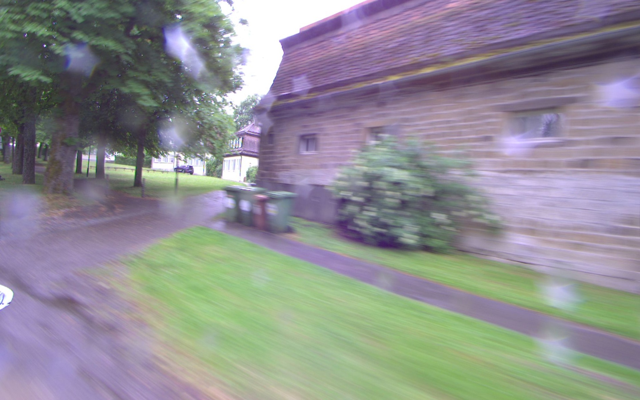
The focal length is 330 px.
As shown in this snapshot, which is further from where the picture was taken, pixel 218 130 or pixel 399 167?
pixel 218 130

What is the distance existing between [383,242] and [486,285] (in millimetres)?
2559

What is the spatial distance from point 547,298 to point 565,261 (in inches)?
84.4

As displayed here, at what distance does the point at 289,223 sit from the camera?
8.75 meters

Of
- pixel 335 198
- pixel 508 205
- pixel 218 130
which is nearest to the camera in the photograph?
pixel 508 205

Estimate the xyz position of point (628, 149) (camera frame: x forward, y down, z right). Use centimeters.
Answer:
(598, -105, 559)

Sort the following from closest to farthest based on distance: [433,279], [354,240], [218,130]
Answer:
[433,279]
[354,240]
[218,130]

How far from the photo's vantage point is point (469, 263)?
22.3ft

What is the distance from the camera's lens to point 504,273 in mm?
6287

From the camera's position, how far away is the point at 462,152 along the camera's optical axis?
24.0ft

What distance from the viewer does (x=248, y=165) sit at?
5106 cm

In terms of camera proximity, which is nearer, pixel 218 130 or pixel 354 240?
pixel 354 240

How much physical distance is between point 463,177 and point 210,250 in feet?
18.3

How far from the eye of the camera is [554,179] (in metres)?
6.75

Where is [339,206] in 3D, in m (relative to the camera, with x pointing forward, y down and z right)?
(9.95, -0.06, 0.53)

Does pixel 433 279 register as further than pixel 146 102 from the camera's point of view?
No

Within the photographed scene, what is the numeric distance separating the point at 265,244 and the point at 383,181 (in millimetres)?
3254

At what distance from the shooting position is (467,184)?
7.97 meters

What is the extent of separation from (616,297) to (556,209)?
1968 mm

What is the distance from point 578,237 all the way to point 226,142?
19321 millimetres

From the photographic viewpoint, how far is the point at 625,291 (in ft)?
19.5

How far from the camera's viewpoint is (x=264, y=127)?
14091 millimetres

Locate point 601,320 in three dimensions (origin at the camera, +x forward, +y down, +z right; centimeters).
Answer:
(430, 141, 366)
